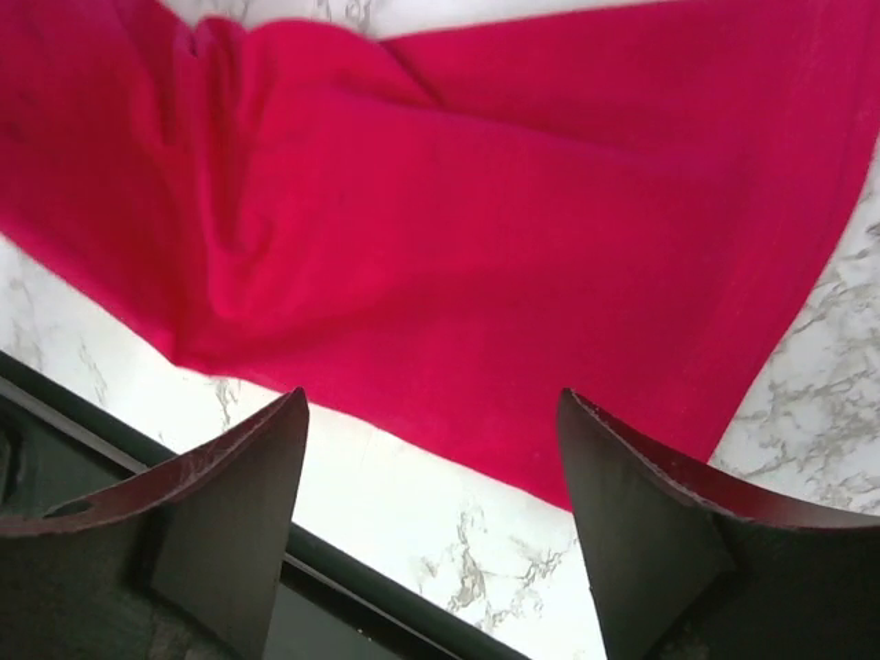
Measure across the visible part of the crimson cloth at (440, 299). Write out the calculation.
Actual span: about 18.7 cm
Endpoints: (440, 32), (440, 454)
Span in pixels = 454 - 32 = 422 px
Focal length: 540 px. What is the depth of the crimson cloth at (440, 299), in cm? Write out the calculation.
Depth = focal length * actual span / span in pixels = 540 * 18.7 / 422 = 23.9 cm
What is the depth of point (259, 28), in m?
0.256
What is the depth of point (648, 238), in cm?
20.8
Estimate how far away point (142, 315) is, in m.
0.288
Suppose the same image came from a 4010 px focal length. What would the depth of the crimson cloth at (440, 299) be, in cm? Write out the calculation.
Depth = focal length * actual span / span in pixels = 4010 * 18.7 / 422 = 177.7 cm
